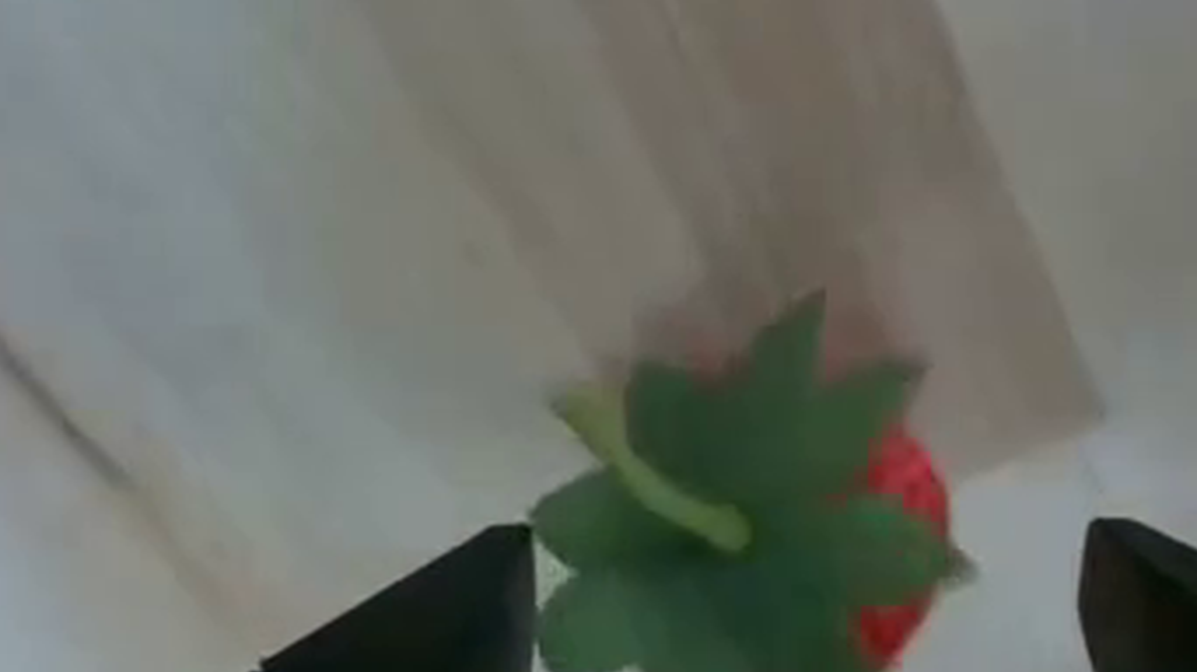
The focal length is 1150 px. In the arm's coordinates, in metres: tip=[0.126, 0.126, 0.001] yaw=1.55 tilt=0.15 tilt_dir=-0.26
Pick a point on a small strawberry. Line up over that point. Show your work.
Small strawberry: at (747, 537)
Spot straight below the gripper: (830, 517)
Error right in the image ≈ -0.009 m
Error up in the image ≈ -0.002 m
Image right, in the arm's axes = (cos(yaw), sin(yaw)) = (cos(1.55), sin(1.55)) = (0.021, 1.000)
Image up, in the arm's axes = (-sin(yaw), cos(yaw)) = (-1.000, 0.021)
Move = error right * image right + error up * image up = -0.009 * (0.021, 1.000) + (-0.002) * (-1.000, 0.021) = (0.002, -0.009) m
Target = tip + move = (0.126, 0.126) + (0.002, -0.009) = (0.128, 0.117) m
Distance to move = sqrt(0.002^2 + (-0.009)^2) = 0.009 m
Already lined up (within 0.02 m)? 0.009 < 0.02, so yes
